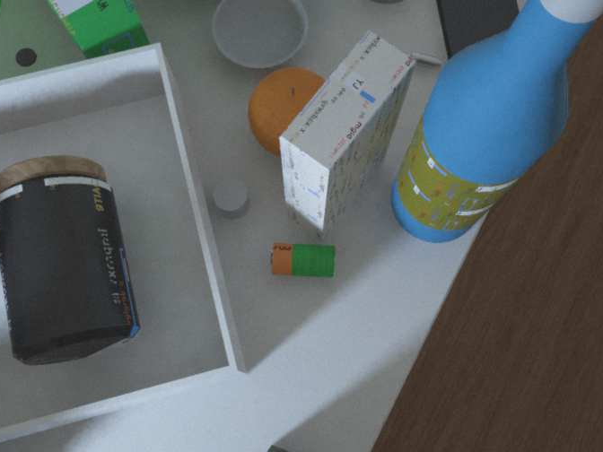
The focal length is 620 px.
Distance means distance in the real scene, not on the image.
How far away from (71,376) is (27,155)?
0.639ft

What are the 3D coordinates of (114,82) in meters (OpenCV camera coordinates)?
(-0.155, -0.119, 0.516)

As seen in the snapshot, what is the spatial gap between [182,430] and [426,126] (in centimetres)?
29.6

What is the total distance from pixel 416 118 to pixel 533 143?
22.5 centimetres

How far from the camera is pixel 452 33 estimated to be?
0.565 m

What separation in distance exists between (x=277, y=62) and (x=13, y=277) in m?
0.274

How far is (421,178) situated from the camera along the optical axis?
421mm

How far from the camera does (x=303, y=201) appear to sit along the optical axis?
45.0 cm

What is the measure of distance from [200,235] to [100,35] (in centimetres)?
18.4

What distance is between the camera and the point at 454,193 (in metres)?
0.403

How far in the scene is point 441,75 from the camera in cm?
35.3

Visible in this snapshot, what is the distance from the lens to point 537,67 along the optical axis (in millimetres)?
289

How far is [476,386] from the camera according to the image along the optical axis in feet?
3.851

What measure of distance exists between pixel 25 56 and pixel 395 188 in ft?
1.169

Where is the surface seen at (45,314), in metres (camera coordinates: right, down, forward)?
(-0.171, 0.059, 0.416)

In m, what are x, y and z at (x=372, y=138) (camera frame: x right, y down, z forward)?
(0.048, -0.059, 0.417)

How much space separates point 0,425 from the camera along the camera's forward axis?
0.482 metres

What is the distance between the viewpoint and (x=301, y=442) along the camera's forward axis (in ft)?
1.577
